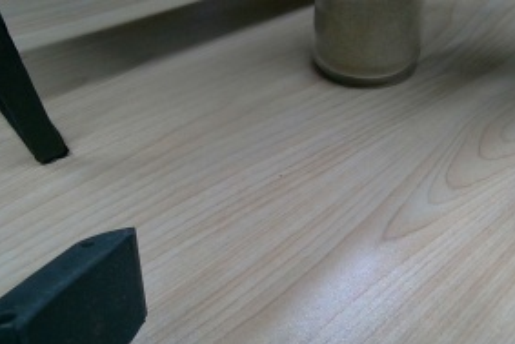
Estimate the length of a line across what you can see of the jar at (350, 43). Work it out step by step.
Physical span ~ 4.6 cm
Endpoints: (313, 43), (419, 43)
Span in the image = 419 - 313 = 106 px
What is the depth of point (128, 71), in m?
0.18
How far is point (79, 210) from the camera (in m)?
0.12
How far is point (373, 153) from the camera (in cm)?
14.1
